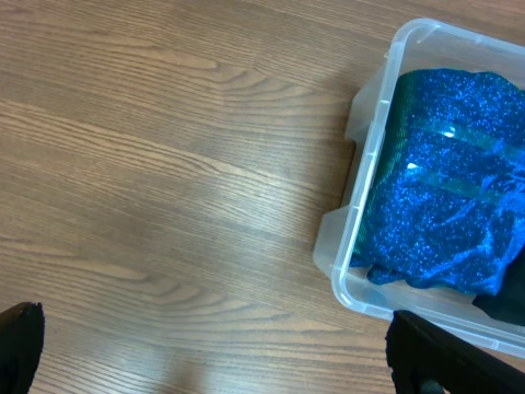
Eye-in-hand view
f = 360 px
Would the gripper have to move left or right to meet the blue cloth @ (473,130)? right
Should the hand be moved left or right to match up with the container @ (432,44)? right
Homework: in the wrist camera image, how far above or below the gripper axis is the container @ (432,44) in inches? up: 2.2 inches
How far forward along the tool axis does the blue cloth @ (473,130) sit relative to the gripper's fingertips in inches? about 9.8 inches
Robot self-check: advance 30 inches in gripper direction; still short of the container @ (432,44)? nope
